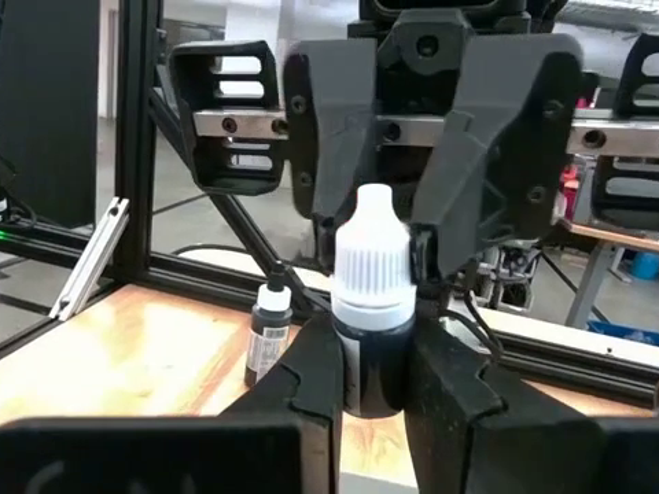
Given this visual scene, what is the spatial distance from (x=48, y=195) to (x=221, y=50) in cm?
295.7

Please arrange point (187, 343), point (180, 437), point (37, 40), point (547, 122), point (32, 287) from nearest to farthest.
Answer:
point (180, 437), point (547, 122), point (187, 343), point (32, 287), point (37, 40)

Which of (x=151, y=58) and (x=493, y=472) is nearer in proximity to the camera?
(x=493, y=472)

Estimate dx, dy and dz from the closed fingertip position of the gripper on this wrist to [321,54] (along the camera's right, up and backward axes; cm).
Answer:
(-1.2, 8.5, -4.1)

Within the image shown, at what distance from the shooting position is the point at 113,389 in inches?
14.36

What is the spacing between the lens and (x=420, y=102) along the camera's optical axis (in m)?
0.16

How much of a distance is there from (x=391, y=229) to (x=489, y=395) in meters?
0.04

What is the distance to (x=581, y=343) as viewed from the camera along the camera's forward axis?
22.84 inches

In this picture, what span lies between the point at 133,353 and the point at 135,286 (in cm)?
15.0

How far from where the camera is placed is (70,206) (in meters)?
2.80

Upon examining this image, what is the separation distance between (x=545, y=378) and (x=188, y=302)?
1.363 ft

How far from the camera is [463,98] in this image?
0.441ft

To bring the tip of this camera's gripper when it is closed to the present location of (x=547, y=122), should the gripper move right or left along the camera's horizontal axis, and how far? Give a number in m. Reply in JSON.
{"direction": "right", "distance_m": 0.059}

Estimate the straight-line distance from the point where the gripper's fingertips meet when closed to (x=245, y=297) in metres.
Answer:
0.44

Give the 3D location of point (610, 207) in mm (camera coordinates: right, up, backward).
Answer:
(98, 14, -154)

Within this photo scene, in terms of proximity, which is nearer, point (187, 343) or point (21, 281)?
point (187, 343)

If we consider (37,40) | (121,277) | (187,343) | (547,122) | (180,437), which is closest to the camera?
(180,437)

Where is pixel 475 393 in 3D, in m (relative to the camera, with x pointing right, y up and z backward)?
(0.021, -0.021, -0.064)

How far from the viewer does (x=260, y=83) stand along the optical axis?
0.18 meters

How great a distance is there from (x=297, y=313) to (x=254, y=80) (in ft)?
1.23

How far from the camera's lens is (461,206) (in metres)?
0.12

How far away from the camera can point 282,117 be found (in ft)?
0.55

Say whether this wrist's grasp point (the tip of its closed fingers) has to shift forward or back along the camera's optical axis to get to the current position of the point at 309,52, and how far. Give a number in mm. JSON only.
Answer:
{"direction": "forward", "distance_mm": 42}

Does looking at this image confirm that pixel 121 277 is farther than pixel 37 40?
No

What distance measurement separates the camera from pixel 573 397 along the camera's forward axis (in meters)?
0.47

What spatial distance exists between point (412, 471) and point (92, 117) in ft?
10.28

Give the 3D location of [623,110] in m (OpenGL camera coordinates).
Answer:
(0.097, 0.045, -0.146)
